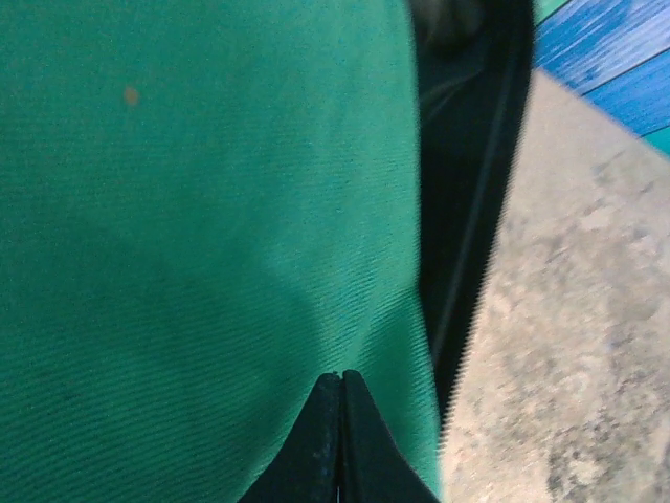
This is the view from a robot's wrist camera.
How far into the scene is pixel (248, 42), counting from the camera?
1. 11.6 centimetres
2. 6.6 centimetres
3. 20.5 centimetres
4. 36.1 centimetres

1

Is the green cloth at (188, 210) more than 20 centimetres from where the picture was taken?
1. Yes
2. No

2

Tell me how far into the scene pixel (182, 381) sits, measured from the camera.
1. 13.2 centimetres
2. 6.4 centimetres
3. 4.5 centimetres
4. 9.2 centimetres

4

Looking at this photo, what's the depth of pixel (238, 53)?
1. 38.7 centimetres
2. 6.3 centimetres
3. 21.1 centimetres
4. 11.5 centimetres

4

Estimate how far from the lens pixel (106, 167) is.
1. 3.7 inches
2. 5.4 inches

1

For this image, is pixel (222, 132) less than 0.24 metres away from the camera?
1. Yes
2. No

1

